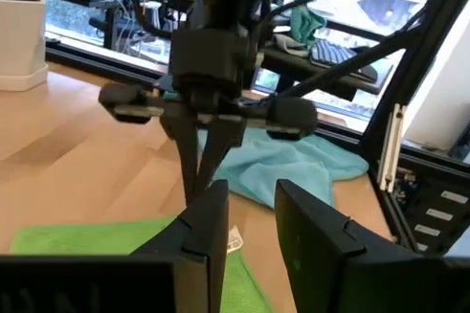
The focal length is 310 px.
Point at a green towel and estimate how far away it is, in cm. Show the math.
Pixel: (307, 21)
Endpoints: (294, 38), (313, 12)
Size in the image = √((313 - 294)² + (38 - 12)²) = 32 px
True size ≈ 10.1 cm
Distance from the camera = focal length · true size / size in the image = 310 · 10.1 / 32 = 97.8 cm
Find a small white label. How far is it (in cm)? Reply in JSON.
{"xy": [447, 194], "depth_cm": 56.1}
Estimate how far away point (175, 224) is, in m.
0.072
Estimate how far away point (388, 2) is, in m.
2.442
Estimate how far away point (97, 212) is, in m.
0.317
